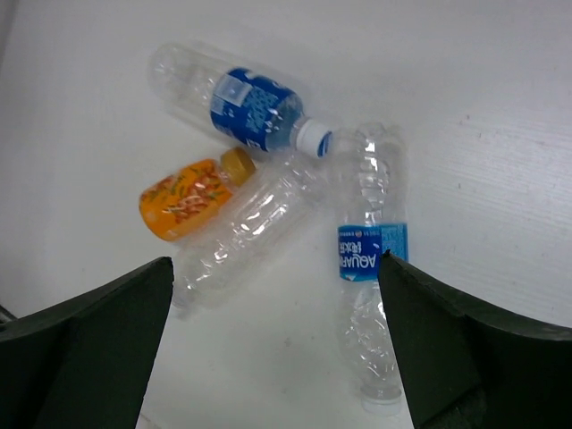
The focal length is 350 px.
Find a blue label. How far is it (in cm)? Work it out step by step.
Pixel: (247, 98)
Endpoints: (232, 136), (261, 76)
Apparent size = √((261 − 232)² + (136 − 76)²) = 67 px
True size ≈ 6.0 cm
Distance = focal length × true size ÷ apparent size = 350 × 6.0 ÷ 67 = 31.3 cm
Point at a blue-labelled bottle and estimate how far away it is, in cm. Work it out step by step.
Pixel: (366, 169)
Endpoints: (366, 124), (370, 411)
Apparent size = √((370 − 366)² + (411 − 124)²) = 287 px
True size ≈ 25.8 cm
Distance = focal length × true size ÷ apparent size = 350 × 25.8 ÷ 287 = 31.5 cm
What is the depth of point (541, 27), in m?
0.280
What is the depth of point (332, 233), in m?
0.334
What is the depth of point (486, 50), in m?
0.294
